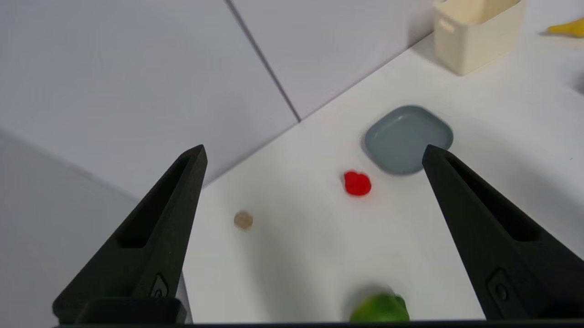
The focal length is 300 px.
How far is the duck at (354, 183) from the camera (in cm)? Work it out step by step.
Actual size: about 5.1 cm
Edge pixels: (343, 183), (371, 183)
Size in the image = 371 - 343 = 28 px
Depth = focal length * actual size / size in the image = 300 * 5.1 / 28 = 54.6 cm
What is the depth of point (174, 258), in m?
0.086
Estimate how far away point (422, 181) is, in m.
0.505
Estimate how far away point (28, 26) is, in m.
0.386
